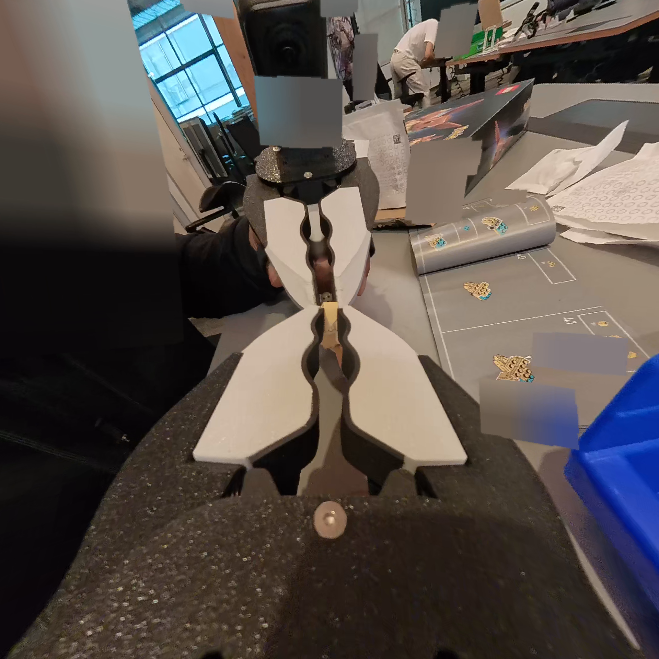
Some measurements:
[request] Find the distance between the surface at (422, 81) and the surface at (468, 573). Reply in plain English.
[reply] The estimated distance from the surface at (468, 573) to the surface at (422, 81) is 4.376 m.
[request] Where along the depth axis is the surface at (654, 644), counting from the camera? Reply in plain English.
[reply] From the viewpoint of this photo, the surface at (654, 644) is 0.108 m away.
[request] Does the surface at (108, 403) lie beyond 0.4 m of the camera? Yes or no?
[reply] No.
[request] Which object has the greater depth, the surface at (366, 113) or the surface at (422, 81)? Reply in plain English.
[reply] Given the surface at (366, 113) and the surface at (422, 81), the farther one from the lens is the surface at (422, 81).
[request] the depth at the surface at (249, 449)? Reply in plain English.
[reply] Along the camera's viewing axis, the surface at (249, 449) is 0.065 m out.
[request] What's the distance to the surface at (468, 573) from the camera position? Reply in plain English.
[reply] Seen from the camera, the surface at (468, 573) lies at a depth of 0.044 m.
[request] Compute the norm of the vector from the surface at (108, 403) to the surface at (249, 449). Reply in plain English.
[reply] As the crow flies, the surface at (108, 403) to the surface at (249, 449) is 0.252 m.
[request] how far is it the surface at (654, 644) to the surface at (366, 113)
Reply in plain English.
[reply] The Euclidean distance from the surface at (654, 644) to the surface at (366, 113) measures 0.524 m.
